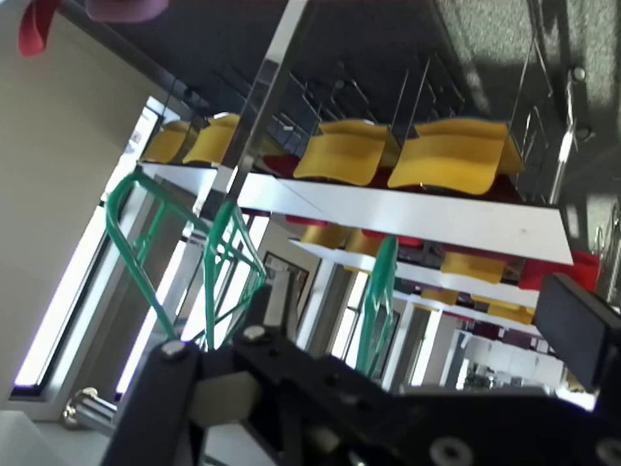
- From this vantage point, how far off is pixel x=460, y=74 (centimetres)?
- 226.4 cm.
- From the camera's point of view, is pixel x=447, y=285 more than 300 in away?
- No.
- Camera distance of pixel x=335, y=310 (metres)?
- 6.604 m.
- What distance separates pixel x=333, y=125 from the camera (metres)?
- 2.363 m.
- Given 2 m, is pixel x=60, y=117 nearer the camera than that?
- No.
